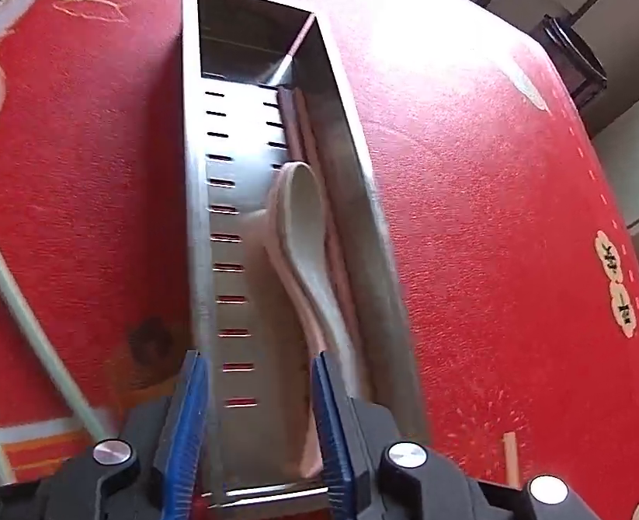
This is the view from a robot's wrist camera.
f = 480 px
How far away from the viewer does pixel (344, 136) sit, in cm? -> 25.2 centimetres
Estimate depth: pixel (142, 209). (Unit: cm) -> 21.5 centimetres
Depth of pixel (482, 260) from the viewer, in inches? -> 12.5 inches
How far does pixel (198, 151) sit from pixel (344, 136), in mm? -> 89 millimetres
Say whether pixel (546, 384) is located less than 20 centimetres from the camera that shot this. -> No
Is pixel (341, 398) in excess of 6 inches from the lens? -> No
